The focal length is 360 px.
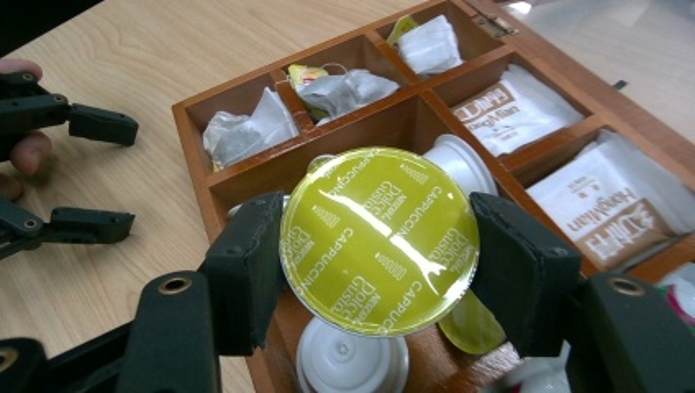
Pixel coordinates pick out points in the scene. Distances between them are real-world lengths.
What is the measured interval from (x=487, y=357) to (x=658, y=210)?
4.13 inches

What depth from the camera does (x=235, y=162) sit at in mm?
199

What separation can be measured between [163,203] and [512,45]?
0.24 metres

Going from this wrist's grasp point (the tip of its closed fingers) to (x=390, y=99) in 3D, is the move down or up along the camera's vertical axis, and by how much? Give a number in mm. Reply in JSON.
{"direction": "up", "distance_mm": 58}

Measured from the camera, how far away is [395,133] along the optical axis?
0.672 feet

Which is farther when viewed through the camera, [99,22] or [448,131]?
[99,22]

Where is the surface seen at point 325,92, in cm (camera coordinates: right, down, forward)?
(-1.2, -5.6, 19.4)

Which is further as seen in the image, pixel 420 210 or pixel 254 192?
pixel 254 192

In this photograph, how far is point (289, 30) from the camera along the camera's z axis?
318mm

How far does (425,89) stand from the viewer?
0.19 m

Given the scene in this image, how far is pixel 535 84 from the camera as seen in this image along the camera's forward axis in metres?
0.19

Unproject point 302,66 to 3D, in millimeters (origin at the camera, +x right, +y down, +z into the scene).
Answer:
(-27, -80, 220)

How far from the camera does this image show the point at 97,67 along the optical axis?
325 mm

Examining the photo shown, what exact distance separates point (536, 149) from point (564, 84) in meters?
0.05

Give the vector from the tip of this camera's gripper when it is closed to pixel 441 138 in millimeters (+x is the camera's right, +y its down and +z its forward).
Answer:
(39, -36, 67)

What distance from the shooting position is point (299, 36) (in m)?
0.31

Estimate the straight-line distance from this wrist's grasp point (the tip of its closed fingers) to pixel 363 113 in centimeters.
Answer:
9.0

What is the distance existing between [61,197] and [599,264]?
0.32 meters

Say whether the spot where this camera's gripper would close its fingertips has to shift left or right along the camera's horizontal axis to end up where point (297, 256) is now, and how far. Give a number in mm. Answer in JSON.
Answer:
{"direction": "left", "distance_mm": 20}

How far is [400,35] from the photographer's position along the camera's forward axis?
0.748 ft

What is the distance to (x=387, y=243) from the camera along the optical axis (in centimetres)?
8.1

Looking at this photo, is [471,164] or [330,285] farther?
[471,164]

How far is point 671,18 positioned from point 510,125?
202mm

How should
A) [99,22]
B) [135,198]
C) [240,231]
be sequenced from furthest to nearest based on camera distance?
[99,22], [135,198], [240,231]

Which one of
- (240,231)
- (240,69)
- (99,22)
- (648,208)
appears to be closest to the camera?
(240,231)

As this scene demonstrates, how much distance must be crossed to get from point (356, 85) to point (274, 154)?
6.5 cm

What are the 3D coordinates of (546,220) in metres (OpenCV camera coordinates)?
(0.080, 0.010, 0.142)
